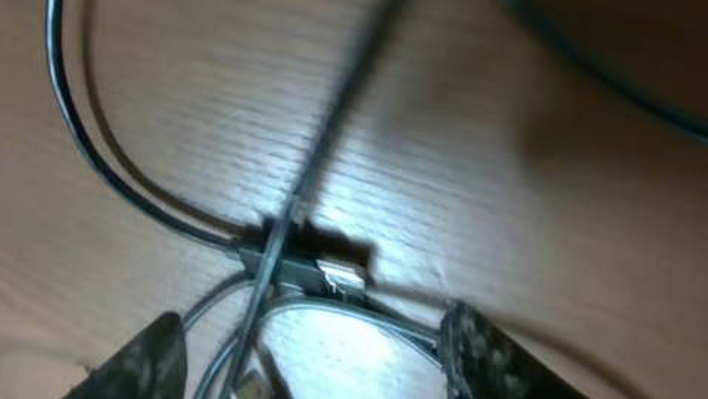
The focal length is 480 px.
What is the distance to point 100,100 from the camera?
0.152m

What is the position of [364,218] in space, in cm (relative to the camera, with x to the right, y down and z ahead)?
(0.3, 0.5, 14.1)

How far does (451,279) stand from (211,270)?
0.080 meters

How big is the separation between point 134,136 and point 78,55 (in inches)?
1.30

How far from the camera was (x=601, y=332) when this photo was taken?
0.134m

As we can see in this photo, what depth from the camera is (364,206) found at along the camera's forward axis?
14.0cm

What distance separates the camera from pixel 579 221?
0.126 m

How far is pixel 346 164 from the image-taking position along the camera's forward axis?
0.450 feet

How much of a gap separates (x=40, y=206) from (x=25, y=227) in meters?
0.015

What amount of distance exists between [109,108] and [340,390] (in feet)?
0.406

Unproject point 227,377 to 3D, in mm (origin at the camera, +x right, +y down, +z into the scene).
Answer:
(-48, 67, 177)

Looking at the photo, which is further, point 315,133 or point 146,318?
point 146,318

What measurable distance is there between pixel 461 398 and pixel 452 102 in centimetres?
7.3

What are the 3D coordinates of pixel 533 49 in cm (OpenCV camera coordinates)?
(4.2, -3.5, 11.5)

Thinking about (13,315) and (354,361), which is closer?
(354,361)

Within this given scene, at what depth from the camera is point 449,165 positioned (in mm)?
130

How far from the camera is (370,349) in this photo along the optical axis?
0.156 metres

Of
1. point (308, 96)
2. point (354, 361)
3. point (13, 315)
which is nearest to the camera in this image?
point (308, 96)

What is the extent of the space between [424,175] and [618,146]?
0.046 metres

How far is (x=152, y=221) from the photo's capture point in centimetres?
16.3

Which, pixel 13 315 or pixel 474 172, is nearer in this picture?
pixel 474 172

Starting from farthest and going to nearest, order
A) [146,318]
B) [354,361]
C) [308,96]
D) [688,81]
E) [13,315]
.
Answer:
[13,315], [146,318], [354,361], [308,96], [688,81]

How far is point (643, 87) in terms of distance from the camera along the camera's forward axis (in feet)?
0.369
